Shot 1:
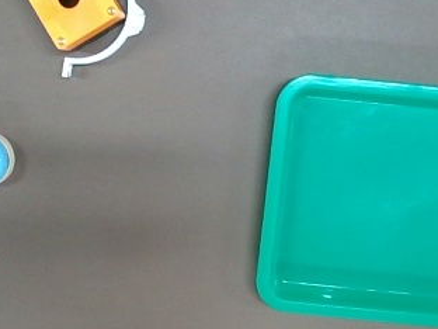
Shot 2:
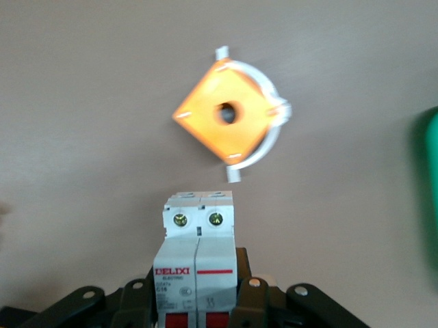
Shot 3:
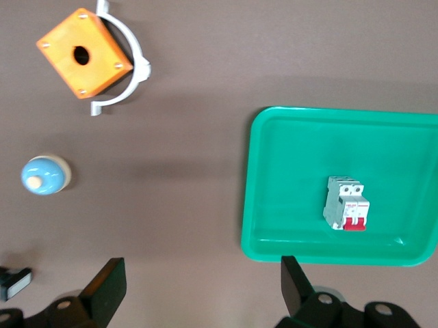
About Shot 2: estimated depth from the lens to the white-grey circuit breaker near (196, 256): 5 inches
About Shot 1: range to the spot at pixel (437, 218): 25 inches
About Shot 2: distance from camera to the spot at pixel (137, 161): 13 inches
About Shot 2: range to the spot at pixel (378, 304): 14 inches
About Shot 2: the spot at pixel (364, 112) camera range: 12 inches
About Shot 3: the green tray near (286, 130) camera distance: 16 inches
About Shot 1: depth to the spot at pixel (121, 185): 24 inches
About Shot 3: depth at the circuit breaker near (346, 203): 15 inches
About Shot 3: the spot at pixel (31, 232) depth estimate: 18 inches
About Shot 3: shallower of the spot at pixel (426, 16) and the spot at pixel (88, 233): The spot at pixel (426, 16)
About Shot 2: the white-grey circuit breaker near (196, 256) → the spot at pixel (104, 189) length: 10 inches
